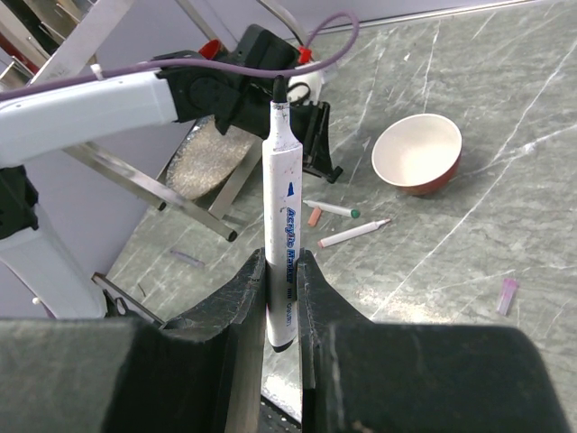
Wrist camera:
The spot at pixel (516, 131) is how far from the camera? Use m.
Approximately 0.473 m.
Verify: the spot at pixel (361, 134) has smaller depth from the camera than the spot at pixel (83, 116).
nope
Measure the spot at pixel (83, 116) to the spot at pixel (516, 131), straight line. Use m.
That's roughly 0.524 m.
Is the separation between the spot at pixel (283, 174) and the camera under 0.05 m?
nope
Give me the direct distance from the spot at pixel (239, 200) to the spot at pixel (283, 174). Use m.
approx 0.591 m
